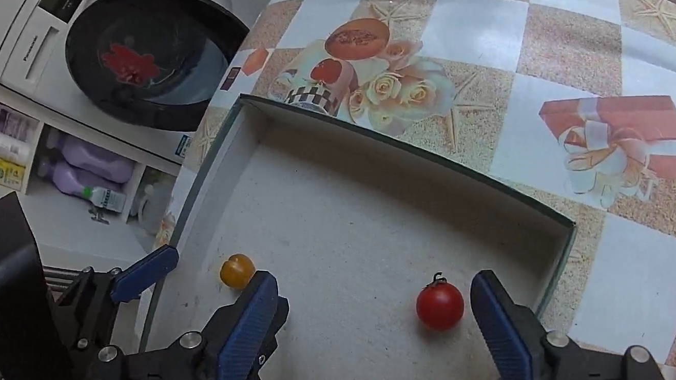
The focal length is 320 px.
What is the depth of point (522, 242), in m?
0.136
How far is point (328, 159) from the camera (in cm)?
19.0
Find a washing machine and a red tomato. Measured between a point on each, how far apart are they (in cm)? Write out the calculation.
Washing machine: pixel (134, 53), depth ≈ 42.4 cm
Red tomato: pixel (439, 305), depth ≈ 13.0 cm
Difference across the image ≈ 57.4 cm
Depth difference = 42.4 - 13.0 = 29.4 cm
Straight-line distance = √(difference across the image² + depth difference²) = √(57.4² + 29.4²) = 64.5 cm
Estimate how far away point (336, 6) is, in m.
0.232
